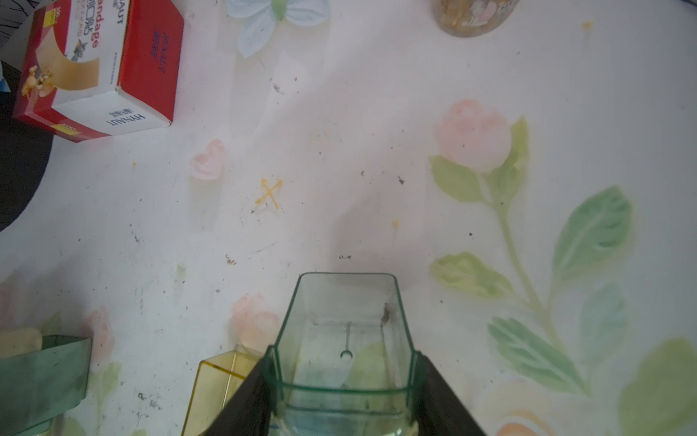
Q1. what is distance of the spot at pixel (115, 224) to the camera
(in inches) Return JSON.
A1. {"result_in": 8.9}

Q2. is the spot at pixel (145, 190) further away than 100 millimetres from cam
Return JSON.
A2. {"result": true}

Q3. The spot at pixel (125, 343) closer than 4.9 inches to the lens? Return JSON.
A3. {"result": false}

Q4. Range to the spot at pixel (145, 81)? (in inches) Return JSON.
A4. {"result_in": 7.8}

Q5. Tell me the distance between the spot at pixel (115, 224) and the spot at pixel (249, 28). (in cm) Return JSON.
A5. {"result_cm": 20.5}

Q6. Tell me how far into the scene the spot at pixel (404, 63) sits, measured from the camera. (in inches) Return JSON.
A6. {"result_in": 6.7}

